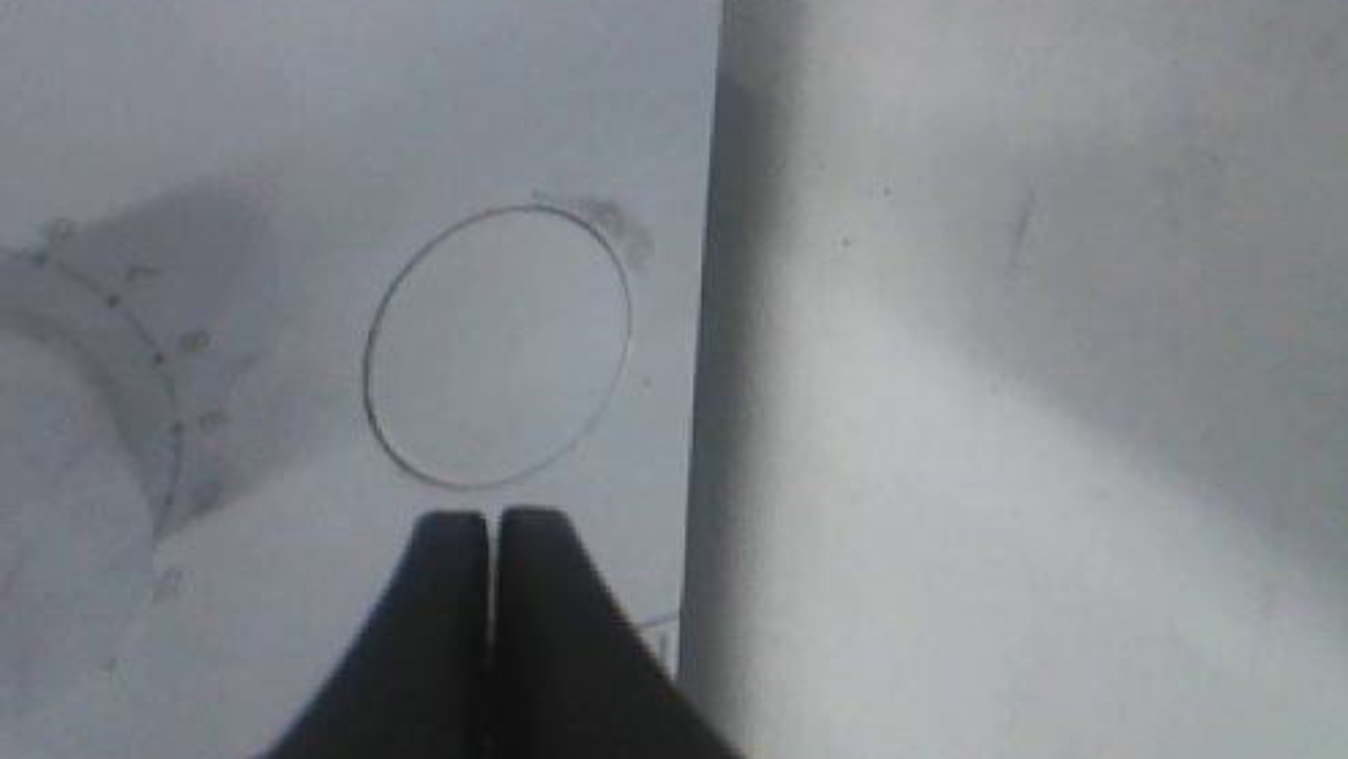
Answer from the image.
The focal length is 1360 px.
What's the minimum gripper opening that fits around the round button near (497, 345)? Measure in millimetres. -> 36
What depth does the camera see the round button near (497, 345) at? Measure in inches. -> 6.2
